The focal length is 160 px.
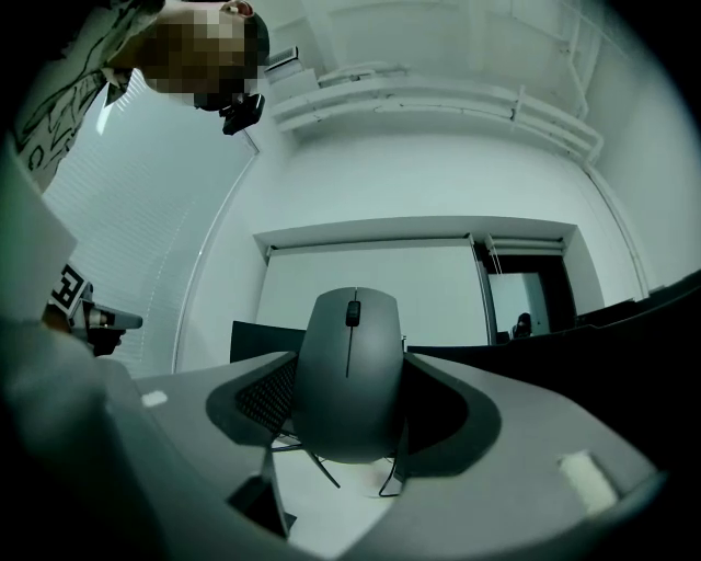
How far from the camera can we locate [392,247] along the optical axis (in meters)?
0.891

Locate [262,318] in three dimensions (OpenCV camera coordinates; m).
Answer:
(-0.527, 0.247, 0.898)

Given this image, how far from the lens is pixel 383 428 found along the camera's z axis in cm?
7.4

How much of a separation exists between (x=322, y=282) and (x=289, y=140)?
142.7 cm

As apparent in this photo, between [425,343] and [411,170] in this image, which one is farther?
[411,170]

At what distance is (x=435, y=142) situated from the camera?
3.238 feet

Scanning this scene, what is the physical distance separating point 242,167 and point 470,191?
1392mm

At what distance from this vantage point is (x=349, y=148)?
1.135 meters

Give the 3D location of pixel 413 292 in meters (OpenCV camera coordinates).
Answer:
(0.305, 0.075, 0.783)

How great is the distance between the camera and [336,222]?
33.07 inches

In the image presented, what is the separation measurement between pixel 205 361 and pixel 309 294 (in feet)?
2.104

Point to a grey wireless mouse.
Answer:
(349, 374)

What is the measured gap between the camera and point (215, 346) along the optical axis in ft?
2.187

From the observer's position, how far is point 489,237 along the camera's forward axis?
2.568 feet

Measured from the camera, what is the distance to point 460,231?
80.4cm

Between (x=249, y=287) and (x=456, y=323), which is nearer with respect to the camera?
(x=456, y=323)

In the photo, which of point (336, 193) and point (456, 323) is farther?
point (336, 193)

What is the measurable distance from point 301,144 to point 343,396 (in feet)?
6.486
